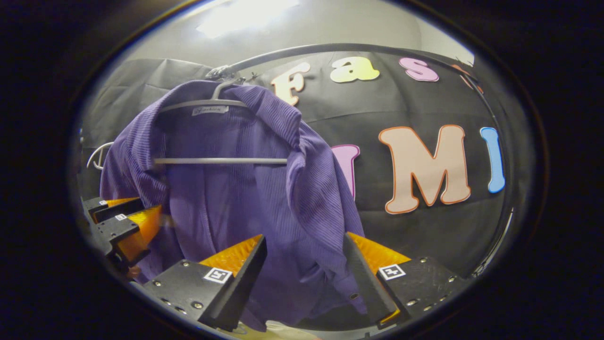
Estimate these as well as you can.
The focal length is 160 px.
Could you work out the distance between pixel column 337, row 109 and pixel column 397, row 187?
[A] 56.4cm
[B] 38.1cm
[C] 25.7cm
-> [B]
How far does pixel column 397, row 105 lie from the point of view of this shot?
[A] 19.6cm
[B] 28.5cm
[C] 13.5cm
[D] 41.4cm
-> [D]
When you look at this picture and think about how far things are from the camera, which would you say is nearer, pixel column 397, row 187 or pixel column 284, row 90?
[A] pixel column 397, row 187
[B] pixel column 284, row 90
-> [A]
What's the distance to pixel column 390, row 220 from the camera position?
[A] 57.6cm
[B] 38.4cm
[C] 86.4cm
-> [B]
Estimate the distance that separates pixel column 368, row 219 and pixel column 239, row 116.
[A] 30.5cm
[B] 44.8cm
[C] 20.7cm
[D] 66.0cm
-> [B]
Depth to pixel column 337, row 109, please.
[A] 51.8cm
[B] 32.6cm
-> [A]
